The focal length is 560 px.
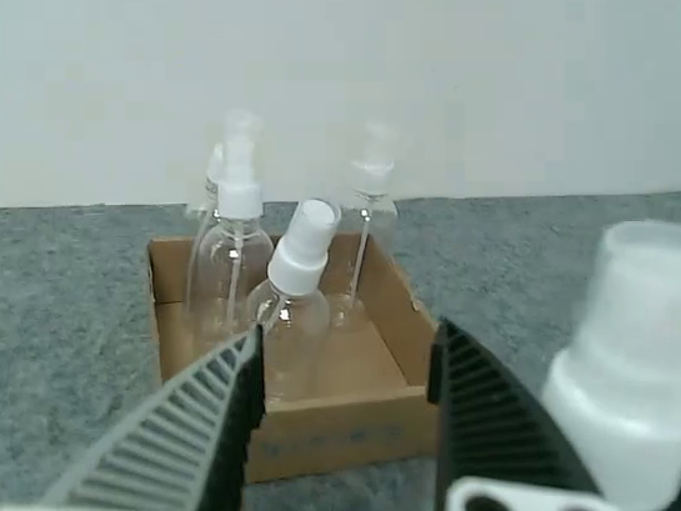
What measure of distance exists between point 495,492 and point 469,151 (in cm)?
59.4

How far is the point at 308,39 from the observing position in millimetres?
516

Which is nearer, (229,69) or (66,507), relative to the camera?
(66,507)

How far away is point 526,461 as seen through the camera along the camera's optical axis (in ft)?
0.27

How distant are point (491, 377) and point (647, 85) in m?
0.65

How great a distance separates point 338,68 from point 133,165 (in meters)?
0.22

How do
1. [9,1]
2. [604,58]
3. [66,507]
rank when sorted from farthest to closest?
[604,58] → [9,1] → [66,507]

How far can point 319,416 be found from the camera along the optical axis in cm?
31.2

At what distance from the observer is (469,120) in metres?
0.61

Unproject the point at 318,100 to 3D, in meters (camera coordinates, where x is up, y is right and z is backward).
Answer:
(0.153, -0.022, -0.553)

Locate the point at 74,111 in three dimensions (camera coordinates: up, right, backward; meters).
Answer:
(0.129, -0.239, -0.500)

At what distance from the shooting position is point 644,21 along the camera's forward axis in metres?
0.58

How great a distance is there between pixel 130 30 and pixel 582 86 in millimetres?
461

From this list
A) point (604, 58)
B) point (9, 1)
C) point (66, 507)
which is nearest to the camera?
point (66, 507)

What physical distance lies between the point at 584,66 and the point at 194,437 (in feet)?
2.05

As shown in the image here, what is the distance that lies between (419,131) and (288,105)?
14.6 cm

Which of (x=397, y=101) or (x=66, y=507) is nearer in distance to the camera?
(x=66, y=507)

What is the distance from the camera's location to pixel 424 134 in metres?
0.60

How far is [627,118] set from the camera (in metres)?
0.66

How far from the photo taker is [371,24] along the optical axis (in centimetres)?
52.1

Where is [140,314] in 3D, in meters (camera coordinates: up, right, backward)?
(-0.045, -0.153, -0.428)

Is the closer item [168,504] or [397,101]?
[168,504]

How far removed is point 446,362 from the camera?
0.369ft
